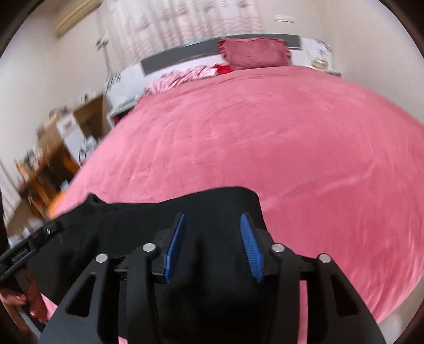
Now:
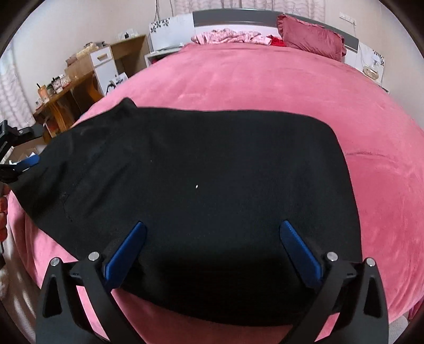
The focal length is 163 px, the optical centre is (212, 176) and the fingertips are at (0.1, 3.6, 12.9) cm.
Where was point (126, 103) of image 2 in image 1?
[90, 200]
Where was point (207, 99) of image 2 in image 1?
[152, 178]
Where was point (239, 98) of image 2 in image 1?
[176, 171]
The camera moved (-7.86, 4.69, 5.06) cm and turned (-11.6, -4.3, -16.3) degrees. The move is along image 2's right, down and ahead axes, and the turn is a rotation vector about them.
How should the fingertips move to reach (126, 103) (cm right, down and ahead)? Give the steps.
Match in image 1: (90, 200)
Lens distortion: too large to triangulate
Depth ≈ 22.0 cm
Right of the camera ≈ -14.0 cm
Down from the camera ≈ -12.0 cm
Offset = (right, down, depth) − fingertips = (-14.0, -12.0, 22.0) − (0.1, 3.6, 12.9) = (-14.1, -15.6, 9.1) cm
Between the fingers? no
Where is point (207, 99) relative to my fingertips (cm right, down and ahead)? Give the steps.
Match in image 1: (152, 178)
Lens distortion: too large to triangulate
Depth ≈ 26.7 cm
Right of the camera ≈ -0.7 cm
Down from the camera ≈ -13.7 cm
Offset = (right, down, depth) − fingertips = (-0.7, -13.7, 26.7) − (0.1, 3.6, 12.9) = (-0.8, -17.3, 13.8) cm
Between the fingers? no
